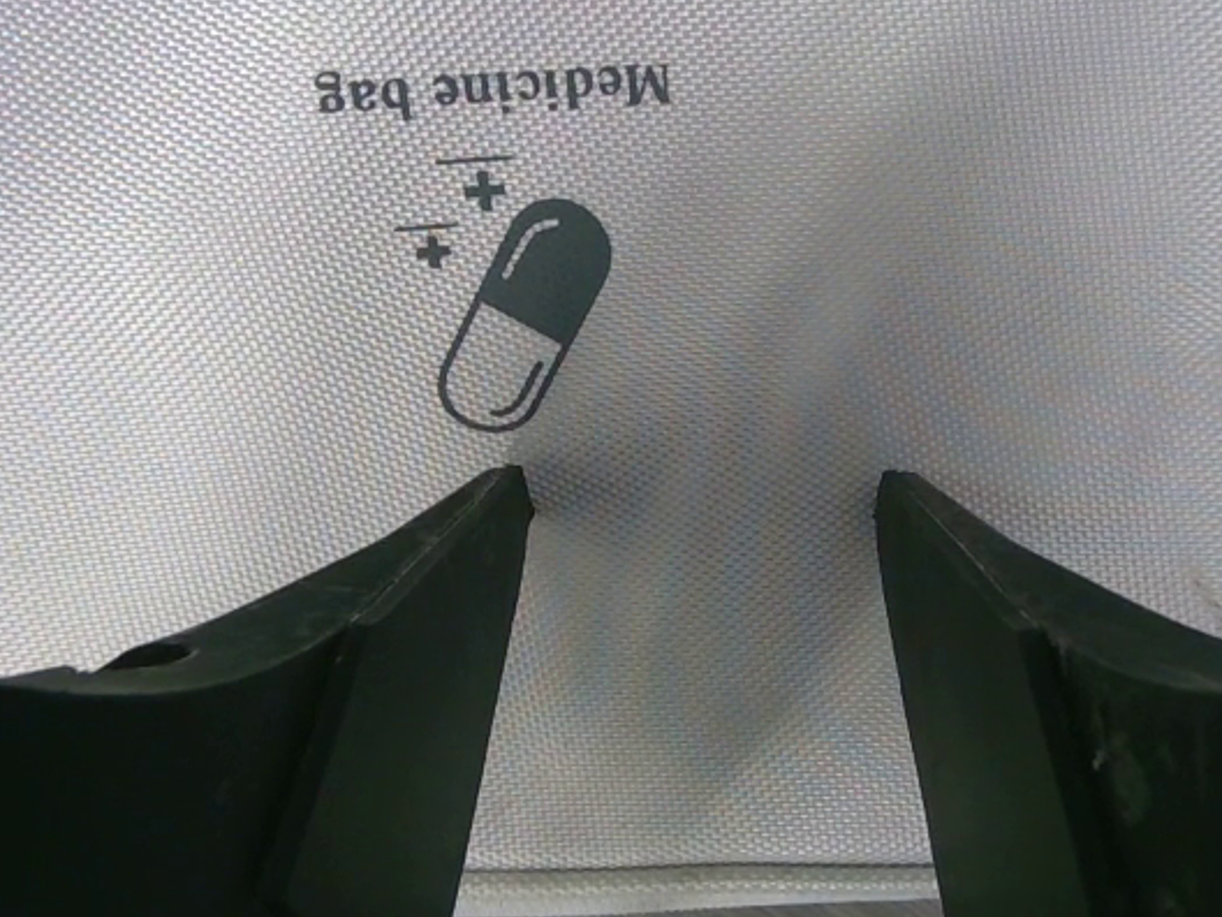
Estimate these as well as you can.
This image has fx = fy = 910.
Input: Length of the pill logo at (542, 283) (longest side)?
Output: It's about 40 mm long.
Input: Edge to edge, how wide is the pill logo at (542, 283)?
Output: I'd say 17 mm.
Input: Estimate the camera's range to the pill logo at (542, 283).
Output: About 144 mm.
